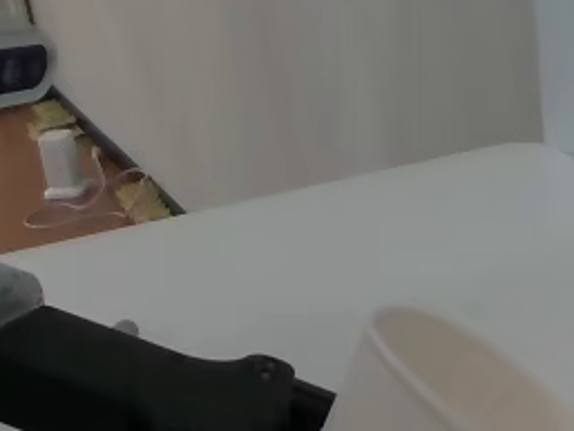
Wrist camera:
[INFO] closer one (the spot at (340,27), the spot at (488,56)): the spot at (488,56)
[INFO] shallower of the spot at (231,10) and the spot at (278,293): the spot at (278,293)
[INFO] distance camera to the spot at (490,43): 1.2 m
